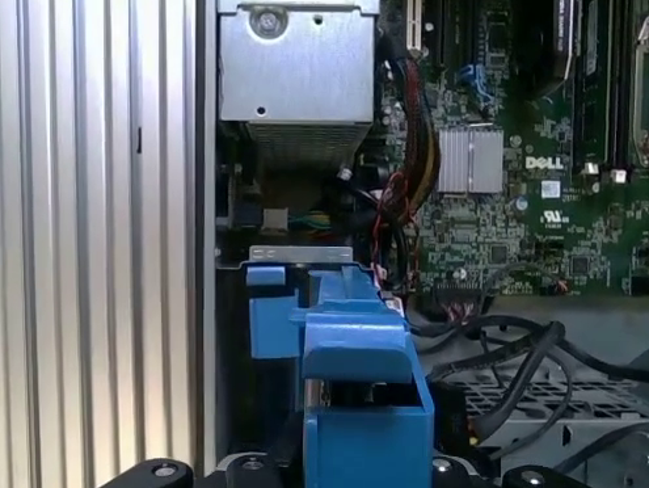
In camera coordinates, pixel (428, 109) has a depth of 30cm.
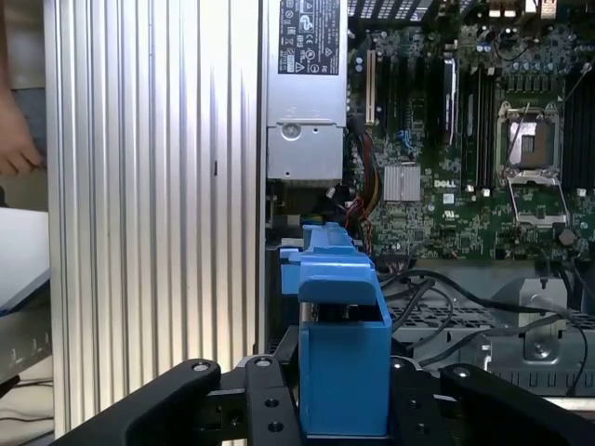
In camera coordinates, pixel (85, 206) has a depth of 47cm.
